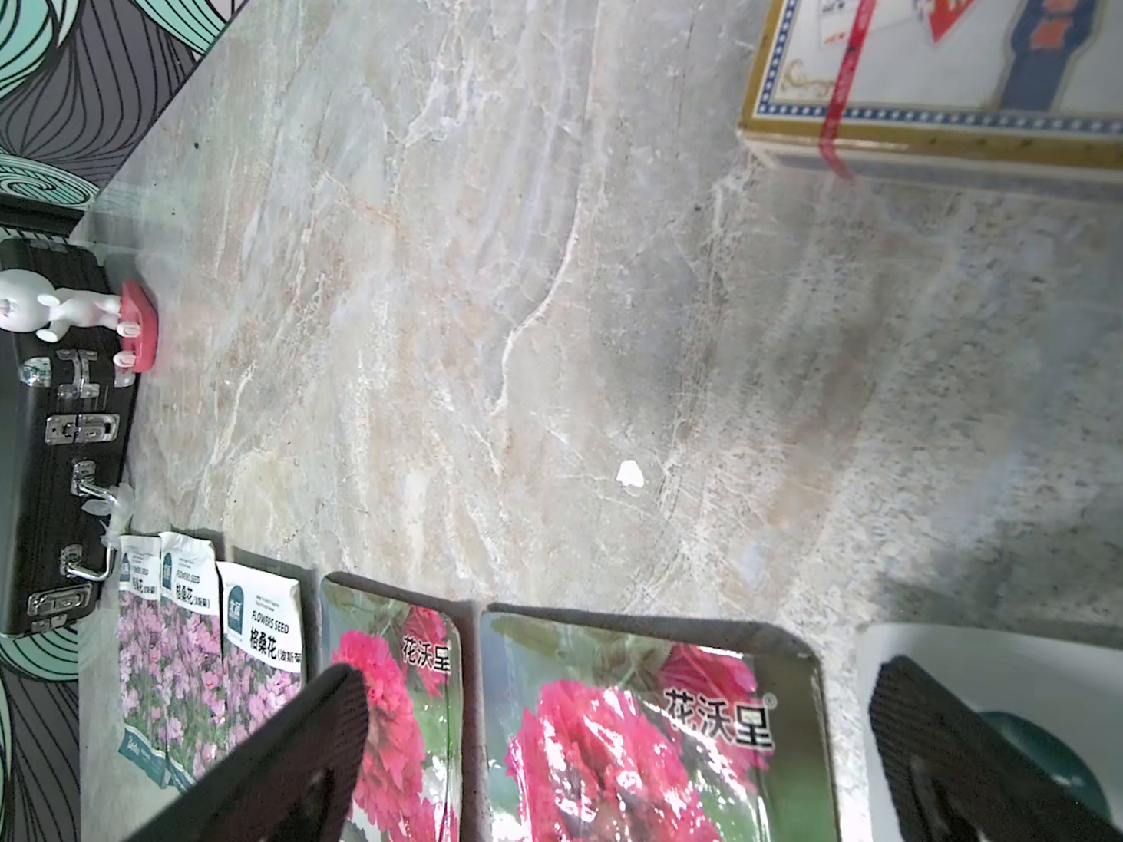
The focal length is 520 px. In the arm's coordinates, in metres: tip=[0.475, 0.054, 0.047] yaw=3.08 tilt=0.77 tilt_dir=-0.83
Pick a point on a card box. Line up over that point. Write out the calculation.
Card box: pixel (1052, 57)
Spot straight below the gripper: (704, 617)
Error right in the image ≈ 0.068 m
Error up in the image ≈ 0.100 m
Image right, in the arm's axes = (cos(yaw), sin(yaw)) = (cos(3.08), sin(3.08)) = (-0.998, 0.062)
Image up, in the arm's axes = (-sin(yaw), cos(yaw)) = (-0.062, -0.998)
Move = error right * image right + error up * image up = 0.068 * (-0.998, 0.062) + 0.100 * (-0.062, -0.998) = (-0.074, -0.096) m
Goal = tip + move = (0.475, 0.054) + (-0.074, -0.096) = (0.401, -0.042) m
Distance to move = sqrt((-0.074)^2 + (-0.096)^2) = 0.121 m
Lined up already (within 0.02 m)? 0.121 >= 0.02, so no
